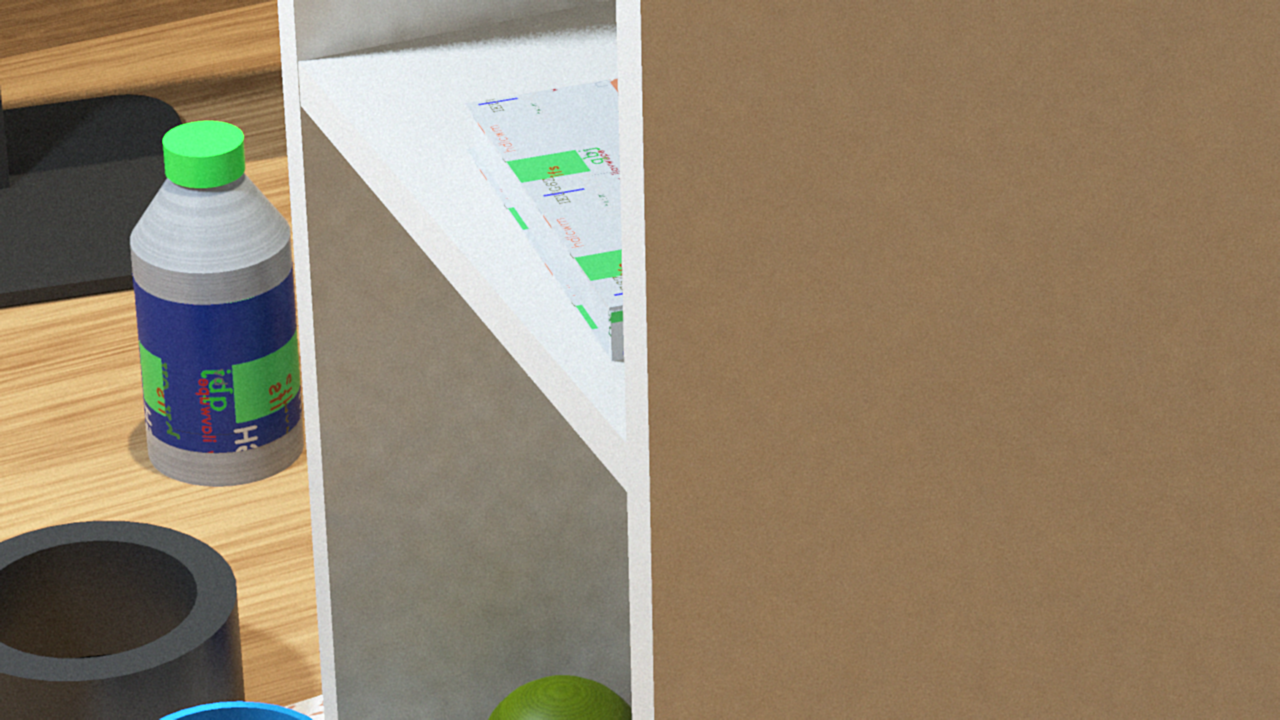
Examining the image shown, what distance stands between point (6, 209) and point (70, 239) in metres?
0.04

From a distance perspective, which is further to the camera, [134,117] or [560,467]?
[134,117]

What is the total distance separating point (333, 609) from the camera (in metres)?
1.42

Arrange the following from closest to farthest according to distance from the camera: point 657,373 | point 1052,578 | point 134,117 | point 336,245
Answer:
point 657,373 < point 1052,578 < point 336,245 < point 134,117

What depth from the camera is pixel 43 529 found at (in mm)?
1537

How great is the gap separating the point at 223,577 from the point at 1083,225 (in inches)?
18.70

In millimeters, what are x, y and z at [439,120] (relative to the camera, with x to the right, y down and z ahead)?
(-59, -71, 1284)

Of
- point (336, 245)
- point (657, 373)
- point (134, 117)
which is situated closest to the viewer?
point (657, 373)

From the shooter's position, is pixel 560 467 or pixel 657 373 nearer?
pixel 657 373

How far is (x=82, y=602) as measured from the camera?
5.058ft

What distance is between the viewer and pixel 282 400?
1654 mm

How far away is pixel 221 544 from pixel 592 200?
18.00 inches

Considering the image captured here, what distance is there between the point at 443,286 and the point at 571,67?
10.1 cm

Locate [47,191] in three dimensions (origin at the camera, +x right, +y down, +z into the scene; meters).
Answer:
(-0.254, -0.072, 1.856)

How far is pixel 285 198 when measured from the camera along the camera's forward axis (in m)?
1.87

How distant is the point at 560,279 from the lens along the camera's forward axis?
1.19m

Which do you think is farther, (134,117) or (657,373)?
(134,117)

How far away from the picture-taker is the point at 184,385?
1638mm

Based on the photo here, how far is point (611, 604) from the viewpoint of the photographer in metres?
1.46

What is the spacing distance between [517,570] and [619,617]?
46 millimetres

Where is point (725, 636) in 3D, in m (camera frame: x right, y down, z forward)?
(0.022, 0.073, 1.139)

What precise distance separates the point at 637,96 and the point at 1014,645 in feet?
0.71

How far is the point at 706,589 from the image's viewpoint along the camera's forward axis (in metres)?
1.13
